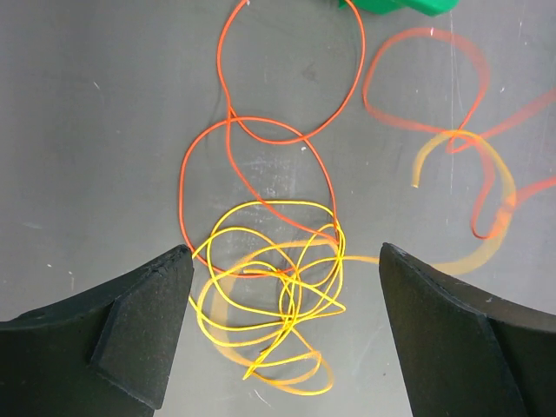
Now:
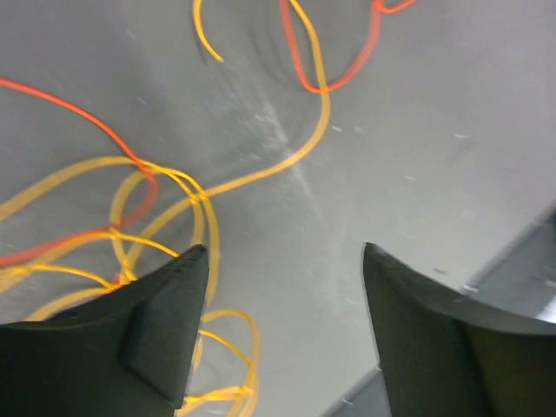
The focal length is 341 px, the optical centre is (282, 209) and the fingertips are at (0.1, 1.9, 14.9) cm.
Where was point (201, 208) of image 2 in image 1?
[336, 264]
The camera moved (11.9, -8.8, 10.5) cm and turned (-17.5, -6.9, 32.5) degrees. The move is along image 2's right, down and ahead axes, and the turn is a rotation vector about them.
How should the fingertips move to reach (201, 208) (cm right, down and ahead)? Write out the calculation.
In image 1: (336, 264)
Lens distortion: small
Without the rotation = (336, 264) rotated by (17.5, 6.9, -32.5) degrees = (371, 113)
Shift in x = 371 - 201 = 170 px
Pixels from centre = 371 - 282 = 89 px
Depth = (focal length · move right - pixels from centre · move ahead) / shift = (341 · 11.9 - 89 · 10.5) / 170 = (4057.9 - 934.5) / 170 = 3123.4 / 170 = 18.4 cm
Right of the camera = (x - centre x) · depth / focal length = (201 - 282) · 18.4 / 341 = -4.4 cm
Down from the camera = (y - centre y) · depth / focal length = (208 - 209) · 18.4 / 341 = -0.1 cm
From the fingertips = (right, down, depth) - fingertips = (-4.4, -0.1, 18.4) - (0.1, 1.9, 14.9) = (-4.5, -2.0, 3.5) cm
Between the fingers? no
